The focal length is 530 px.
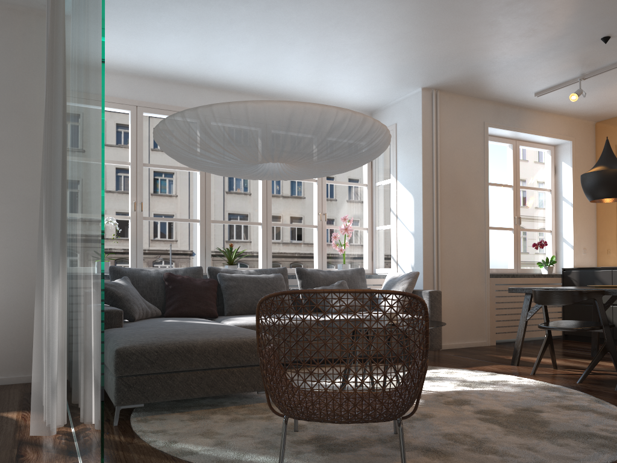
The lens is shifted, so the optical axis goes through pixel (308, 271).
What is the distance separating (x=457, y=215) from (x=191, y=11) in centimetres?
339

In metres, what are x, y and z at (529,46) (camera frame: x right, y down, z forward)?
(1.94, -1.97, 4.67)

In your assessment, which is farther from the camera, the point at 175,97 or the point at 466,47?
the point at 175,97

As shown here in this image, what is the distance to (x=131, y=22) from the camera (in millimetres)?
4194

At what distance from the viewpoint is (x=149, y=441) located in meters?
2.47

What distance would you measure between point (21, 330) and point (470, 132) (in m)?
4.85

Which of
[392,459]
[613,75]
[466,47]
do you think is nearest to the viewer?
[392,459]

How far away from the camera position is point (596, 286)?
4.44 metres

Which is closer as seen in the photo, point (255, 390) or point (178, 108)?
point (255, 390)

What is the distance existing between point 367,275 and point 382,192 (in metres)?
27.1

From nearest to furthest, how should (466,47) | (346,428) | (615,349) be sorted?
(346,428)
(615,349)
(466,47)

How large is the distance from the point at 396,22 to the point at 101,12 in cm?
323

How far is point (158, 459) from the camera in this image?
2238mm

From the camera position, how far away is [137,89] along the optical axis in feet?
17.3

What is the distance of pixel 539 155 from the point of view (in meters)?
50.0

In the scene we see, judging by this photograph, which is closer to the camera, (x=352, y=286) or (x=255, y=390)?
(x=255, y=390)

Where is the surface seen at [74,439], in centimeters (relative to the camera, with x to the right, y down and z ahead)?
(-111, 79, 252)

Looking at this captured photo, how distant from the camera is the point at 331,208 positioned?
55.4m

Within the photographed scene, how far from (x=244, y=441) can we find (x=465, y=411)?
4.25 feet

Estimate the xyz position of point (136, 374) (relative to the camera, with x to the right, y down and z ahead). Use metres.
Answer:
(-0.92, 0.55, 2.84)

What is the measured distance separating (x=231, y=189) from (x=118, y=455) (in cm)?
5477

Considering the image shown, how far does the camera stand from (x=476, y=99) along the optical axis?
6.00 metres

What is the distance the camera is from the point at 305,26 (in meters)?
4.29
